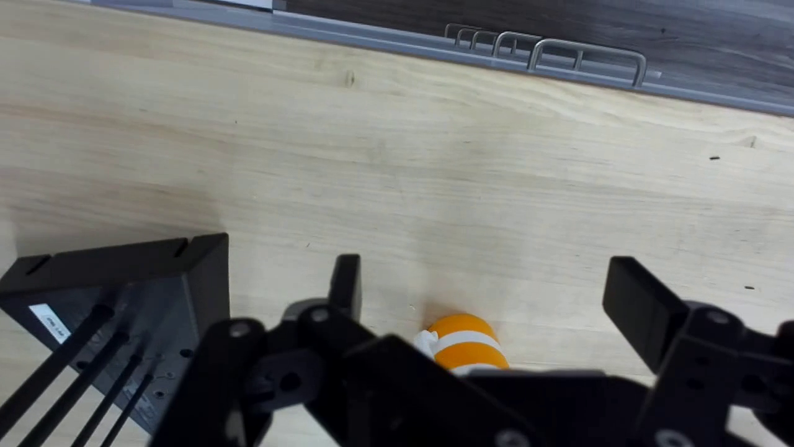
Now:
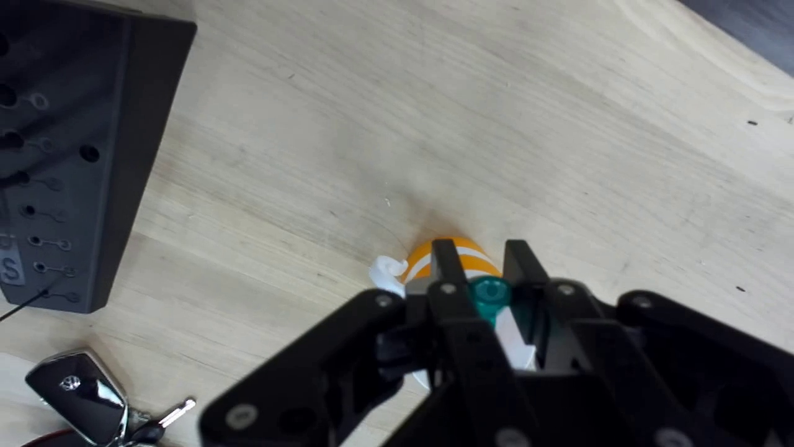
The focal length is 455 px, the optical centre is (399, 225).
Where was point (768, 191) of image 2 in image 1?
[749, 205]
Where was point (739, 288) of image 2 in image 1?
[748, 287]
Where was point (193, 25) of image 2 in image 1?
[225, 234]
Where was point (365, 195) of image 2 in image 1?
[393, 308]
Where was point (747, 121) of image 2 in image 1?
[709, 158]
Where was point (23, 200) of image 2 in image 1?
[154, 389]
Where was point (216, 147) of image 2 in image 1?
[270, 308]
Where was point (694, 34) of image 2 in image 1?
[633, 108]
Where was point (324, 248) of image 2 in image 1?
hidden
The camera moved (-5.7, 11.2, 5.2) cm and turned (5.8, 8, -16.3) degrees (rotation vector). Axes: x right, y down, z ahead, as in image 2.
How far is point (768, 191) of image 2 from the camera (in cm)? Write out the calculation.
Match in image 1: (749, 205)
Lens distortion: small
Without the rotation = (749, 205) rotated by (-5.8, -8, 16.3) degrees = (647, 333)
Parallax in y = 333 - 191 = 142 px
Pixels from centre = 333 - 225 = 108 px
Depth = (focal length · move down - pixels from centre · move ahead) / parallax = (455 · 11.2 - 108 · 5.2) / 142 = (5096 - 561.6) / 142 = 4534.4 / 142 = 31.9 cm
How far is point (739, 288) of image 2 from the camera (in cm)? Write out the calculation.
Match in image 1: (748, 287)
Lens distortion: small
Without the rotation = (748, 287) rotated by (-5.8, -8, 16.3) degrees = (630, 409)
Parallax in y = 409 - 288 = 121 px
Pixels from centre = 409 - 225 = 184 px
Depth = (focal length · move down - pixels from centre · move ahead) / parallax = (455 · 11.2 - 184 · 5.2) / 121 = (5096 - 956.8) / 121 = 4139.2 / 121 = 34.2 cm
